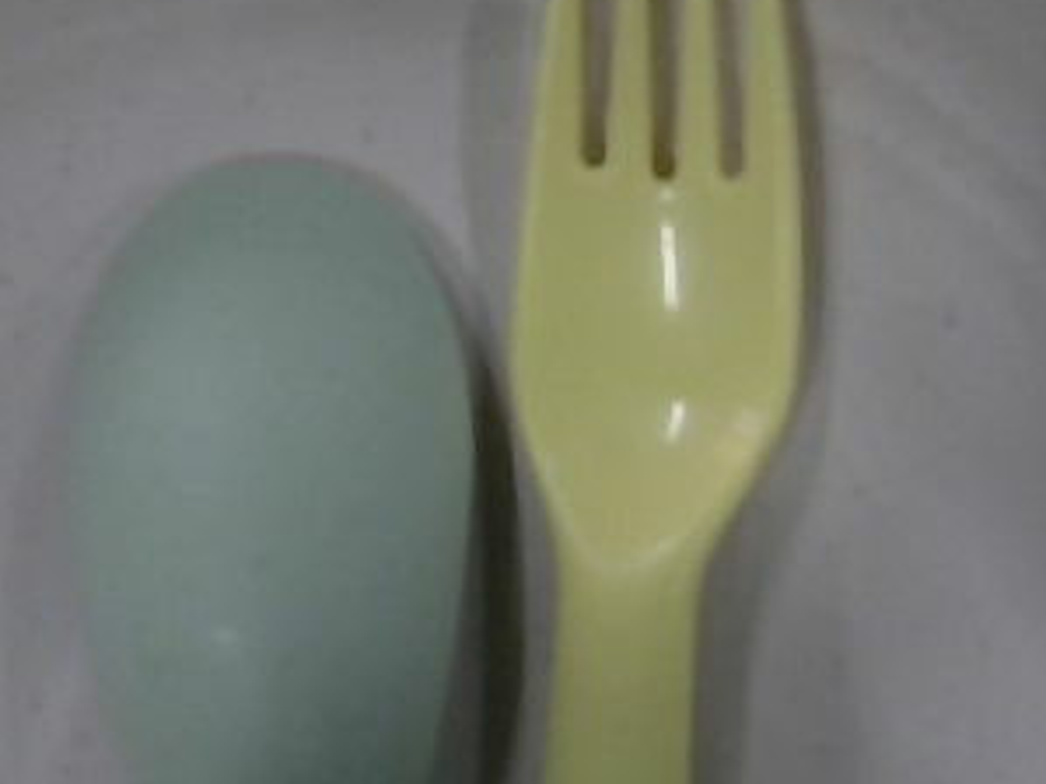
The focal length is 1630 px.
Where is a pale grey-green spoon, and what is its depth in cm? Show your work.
Location: (274, 533)
Opposite edges: (89, 638), (467, 638)
Size in the image = 467 - 89 = 378 px
True size ≈ 3.3 cm
Distance from the camera = focal length × true size / size in the image = 1630 × 3.3 / 378 = 14.2 cm
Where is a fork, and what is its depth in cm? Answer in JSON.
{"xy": [652, 498], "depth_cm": 14.2}
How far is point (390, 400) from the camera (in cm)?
14.3
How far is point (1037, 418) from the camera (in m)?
0.146
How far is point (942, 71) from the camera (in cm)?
13.4
